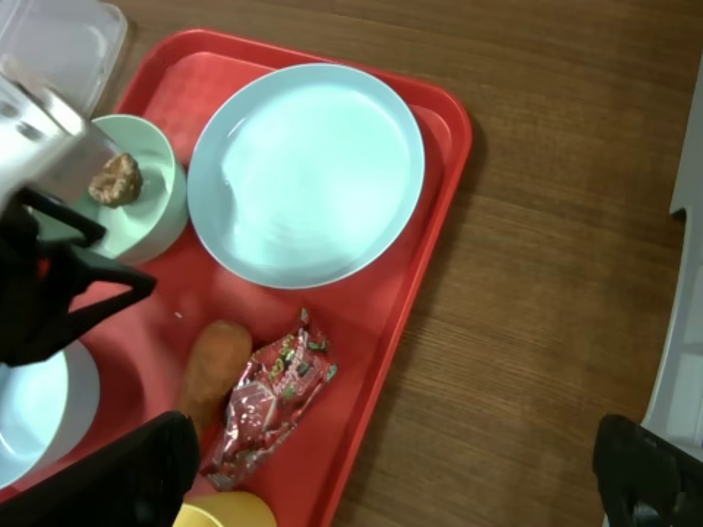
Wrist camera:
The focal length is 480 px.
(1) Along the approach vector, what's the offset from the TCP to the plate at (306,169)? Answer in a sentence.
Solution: Along where the gripper points, the separation between its tips and the plate at (306,169) is 30.2 cm.
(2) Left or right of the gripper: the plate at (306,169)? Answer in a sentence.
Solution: In the photo, the plate at (306,169) is found to the left of the gripper.
